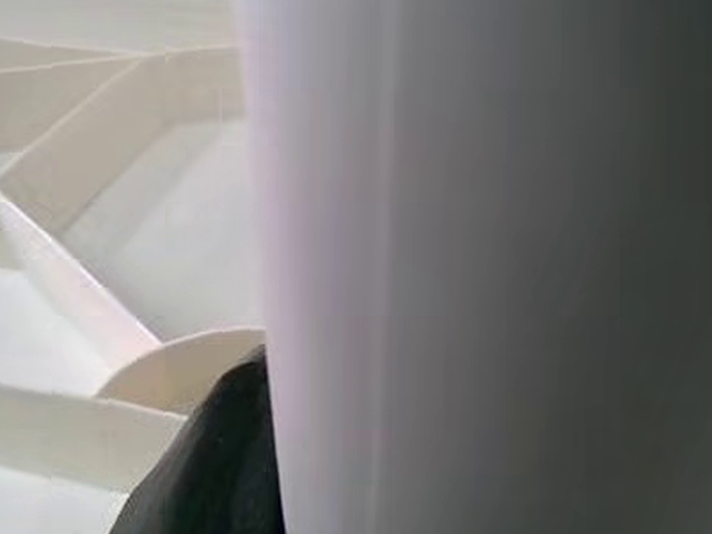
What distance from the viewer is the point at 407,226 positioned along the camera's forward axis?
0.170 feet

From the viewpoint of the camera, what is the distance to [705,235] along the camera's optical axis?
0.150 ft

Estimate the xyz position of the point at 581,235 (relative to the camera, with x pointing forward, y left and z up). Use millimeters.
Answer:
(47, -15, 2)

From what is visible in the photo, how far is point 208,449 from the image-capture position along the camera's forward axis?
63 mm

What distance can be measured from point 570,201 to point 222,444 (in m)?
0.037

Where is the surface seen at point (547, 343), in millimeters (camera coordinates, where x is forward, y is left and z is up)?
(52, -14, -6)

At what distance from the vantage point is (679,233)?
0.150 feet

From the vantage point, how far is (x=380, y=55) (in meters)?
0.047

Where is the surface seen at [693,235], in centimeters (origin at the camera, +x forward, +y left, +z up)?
(4.6, -2.2, 0.2)

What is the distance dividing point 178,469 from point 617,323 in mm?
38

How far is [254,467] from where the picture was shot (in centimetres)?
6.2

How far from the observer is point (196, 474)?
0.200ft

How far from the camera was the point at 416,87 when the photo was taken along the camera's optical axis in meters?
0.047

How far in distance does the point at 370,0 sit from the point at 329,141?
0.41 inches

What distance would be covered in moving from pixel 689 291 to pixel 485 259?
1.4 cm

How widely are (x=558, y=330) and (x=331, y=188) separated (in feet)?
0.065

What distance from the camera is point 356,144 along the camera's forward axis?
5.1cm

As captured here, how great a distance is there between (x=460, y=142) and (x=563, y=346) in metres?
0.017
